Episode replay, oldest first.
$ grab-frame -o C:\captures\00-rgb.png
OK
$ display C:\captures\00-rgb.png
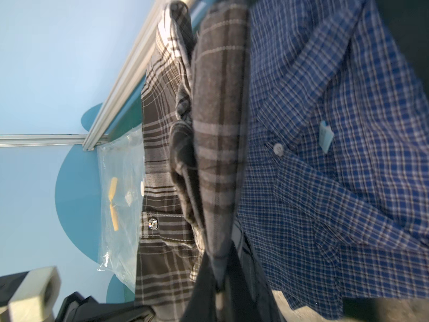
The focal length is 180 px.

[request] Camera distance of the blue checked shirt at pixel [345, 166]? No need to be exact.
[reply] 0.16 meters
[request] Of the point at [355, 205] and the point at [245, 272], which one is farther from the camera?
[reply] the point at [355, 205]
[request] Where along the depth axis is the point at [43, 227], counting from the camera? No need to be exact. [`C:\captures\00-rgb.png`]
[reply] 0.68 meters
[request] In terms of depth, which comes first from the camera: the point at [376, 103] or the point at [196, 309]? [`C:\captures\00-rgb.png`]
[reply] the point at [196, 309]
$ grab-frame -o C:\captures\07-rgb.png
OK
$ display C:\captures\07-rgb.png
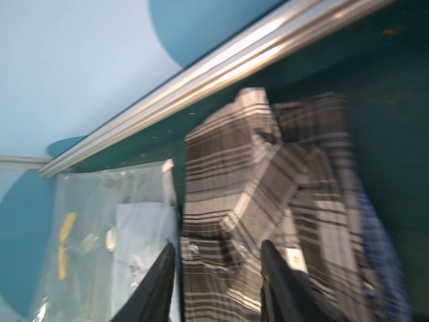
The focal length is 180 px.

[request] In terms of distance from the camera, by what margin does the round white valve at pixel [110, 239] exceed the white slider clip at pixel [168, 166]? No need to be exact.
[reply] 0.10 meters
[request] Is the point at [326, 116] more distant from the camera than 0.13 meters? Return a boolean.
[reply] true
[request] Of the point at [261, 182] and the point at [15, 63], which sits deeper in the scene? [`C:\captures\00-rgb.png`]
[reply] the point at [15, 63]
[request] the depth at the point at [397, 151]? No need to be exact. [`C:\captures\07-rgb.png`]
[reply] 0.18 meters
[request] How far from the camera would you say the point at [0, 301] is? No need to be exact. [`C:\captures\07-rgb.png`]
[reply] 0.58 meters
